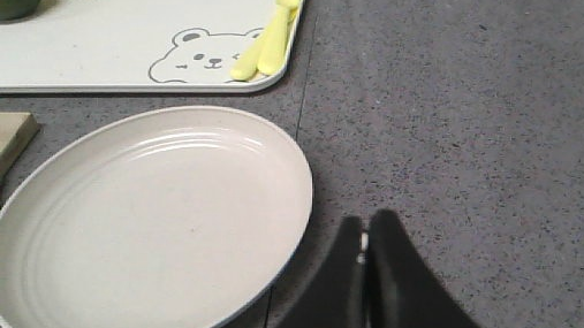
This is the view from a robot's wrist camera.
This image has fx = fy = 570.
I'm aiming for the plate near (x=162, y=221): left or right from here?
Left
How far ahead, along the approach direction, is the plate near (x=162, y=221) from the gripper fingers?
9.1 in
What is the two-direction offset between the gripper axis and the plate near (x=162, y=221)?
5.5 in left, then 5.4 in down
